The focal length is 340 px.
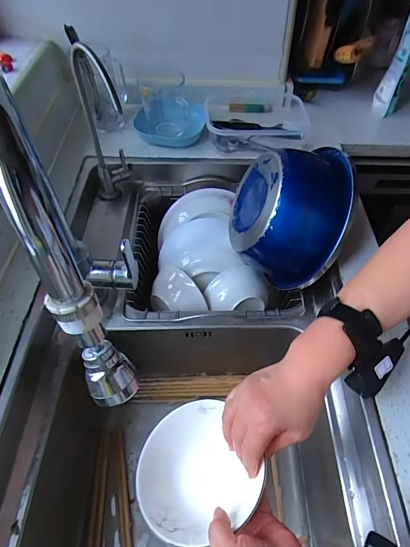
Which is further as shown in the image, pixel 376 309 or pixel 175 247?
pixel 175 247

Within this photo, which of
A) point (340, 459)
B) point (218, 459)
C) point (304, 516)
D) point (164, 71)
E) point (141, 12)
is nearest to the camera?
point (218, 459)

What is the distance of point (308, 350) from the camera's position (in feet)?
1.060

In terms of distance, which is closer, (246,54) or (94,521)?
(94,521)

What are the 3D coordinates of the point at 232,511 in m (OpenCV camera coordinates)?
(0.030, 0.243, 0.333)

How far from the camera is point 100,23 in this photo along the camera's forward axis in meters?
0.712

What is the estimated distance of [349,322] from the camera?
1.069ft

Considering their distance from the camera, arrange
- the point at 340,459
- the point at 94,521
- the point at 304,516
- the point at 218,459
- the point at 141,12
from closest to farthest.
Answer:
1. the point at 218,459
2. the point at 340,459
3. the point at 304,516
4. the point at 94,521
5. the point at 141,12

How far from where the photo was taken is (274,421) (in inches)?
11.87

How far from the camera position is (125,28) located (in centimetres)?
70.5

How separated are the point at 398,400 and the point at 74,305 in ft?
1.221

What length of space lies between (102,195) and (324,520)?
0.680 meters

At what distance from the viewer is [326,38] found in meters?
0.676

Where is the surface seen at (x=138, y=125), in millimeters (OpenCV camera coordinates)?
(-125, -286, 680)

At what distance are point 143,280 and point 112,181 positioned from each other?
204mm

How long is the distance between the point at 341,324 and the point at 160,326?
277 millimetres

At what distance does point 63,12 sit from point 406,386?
893 mm

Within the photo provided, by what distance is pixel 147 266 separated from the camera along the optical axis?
1.971 ft

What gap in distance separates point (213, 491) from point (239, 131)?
604 mm

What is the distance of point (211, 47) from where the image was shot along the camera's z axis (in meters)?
0.706

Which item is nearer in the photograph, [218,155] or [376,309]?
[376,309]

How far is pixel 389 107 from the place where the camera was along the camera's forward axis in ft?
2.390

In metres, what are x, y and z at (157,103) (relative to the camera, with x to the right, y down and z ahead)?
(-0.084, -0.314, 0.647)
